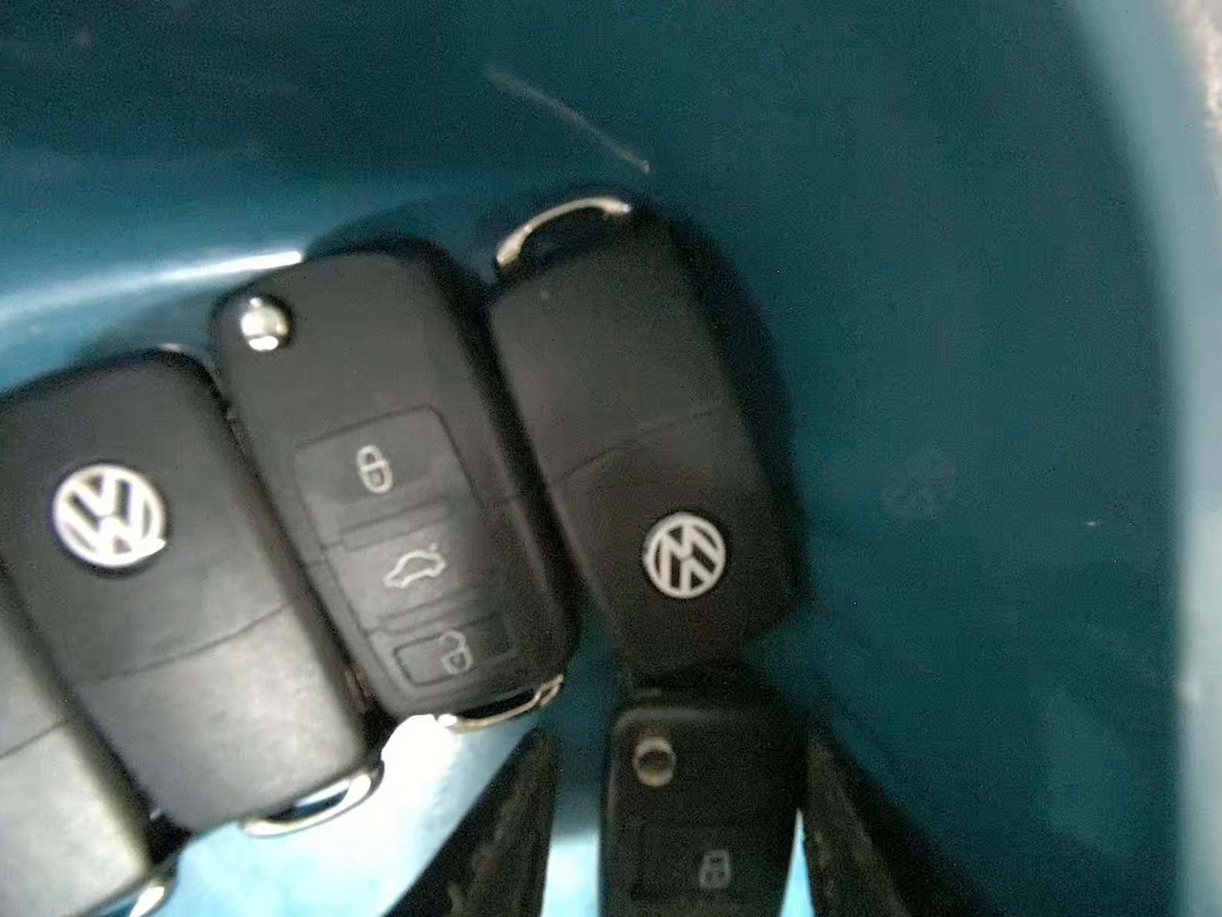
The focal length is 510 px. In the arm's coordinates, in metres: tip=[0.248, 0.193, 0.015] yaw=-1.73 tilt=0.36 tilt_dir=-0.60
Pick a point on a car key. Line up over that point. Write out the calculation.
Car key: at (704, 834)
Going straight down, the gripper lands at: (687, 752)
Offset right in the picture ≈ 0.002 m
Offset up in the picture ≈ -0.006 m
Picture right, in the arm's axes = (cos(yaw), sin(yaw)) = (cos(-1.73), sin(-1.73)) = (-0.159, -0.987)
Picture up, in the arm's axes = (-sin(yaw), cos(yaw)) = (0.987, -0.159)
Move = offset right × picture right + offset up × picture up = 0.002 × (-0.159, -0.987) + (-0.006) × (0.987, -0.159) = (-0.006, -0.001) m
Target = tip + move = (0.248, 0.193) + (-0.006, -0.001) = (0.242, 0.192) m
Length of the move = √((-0.006)² + (-0.001)²) = 0.006 m
Lined up already (within 0.02 m)? 0.006 < 0.02, so yes
